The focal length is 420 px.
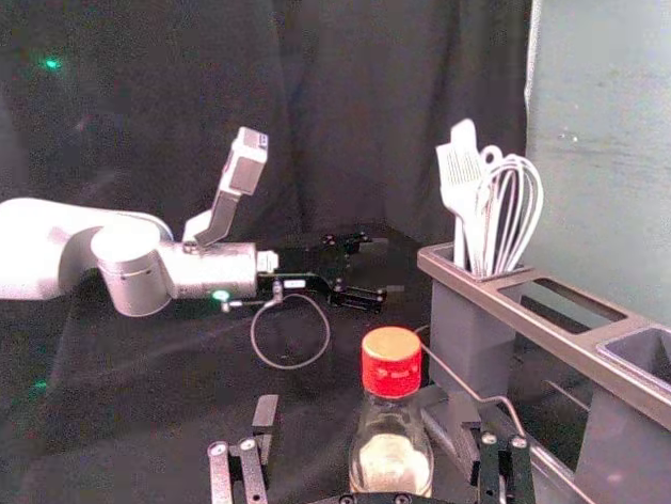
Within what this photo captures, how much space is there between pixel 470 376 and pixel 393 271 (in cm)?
38.8

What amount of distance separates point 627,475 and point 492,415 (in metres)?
0.150

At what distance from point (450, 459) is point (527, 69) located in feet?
2.614

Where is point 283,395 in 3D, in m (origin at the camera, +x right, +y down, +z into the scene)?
(-0.051, 0.141, 0.410)

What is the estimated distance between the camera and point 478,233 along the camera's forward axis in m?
0.309

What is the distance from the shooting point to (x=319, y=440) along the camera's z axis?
36.0cm

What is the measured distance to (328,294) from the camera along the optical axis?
41.6 centimetres

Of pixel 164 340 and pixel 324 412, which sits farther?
pixel 164 340

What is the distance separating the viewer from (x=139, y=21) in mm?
673

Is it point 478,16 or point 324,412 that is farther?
point 478,16

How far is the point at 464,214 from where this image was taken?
30.9cm

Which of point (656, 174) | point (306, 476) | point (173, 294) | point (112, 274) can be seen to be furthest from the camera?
point (656, 174)

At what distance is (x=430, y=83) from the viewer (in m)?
0.845

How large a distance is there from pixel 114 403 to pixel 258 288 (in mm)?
186

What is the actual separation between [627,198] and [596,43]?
0.278m

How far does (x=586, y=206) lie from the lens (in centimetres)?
80.7

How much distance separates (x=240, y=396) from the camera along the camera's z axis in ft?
1.355

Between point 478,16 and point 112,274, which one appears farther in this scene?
point 478,16

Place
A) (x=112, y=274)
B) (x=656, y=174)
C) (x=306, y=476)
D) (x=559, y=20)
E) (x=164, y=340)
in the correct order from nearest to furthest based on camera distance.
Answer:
(x=306, y=476) < (x=112, y=274) < (x=164, y=340) < (x=656, y=174) < (x=559, y=20)

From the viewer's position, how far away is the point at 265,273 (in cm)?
41.6

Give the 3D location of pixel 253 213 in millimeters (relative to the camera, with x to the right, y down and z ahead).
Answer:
(-165, -78, 843)

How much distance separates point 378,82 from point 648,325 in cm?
70.5

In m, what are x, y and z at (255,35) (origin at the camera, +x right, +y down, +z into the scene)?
(-0.140, -0.377, 0.729)
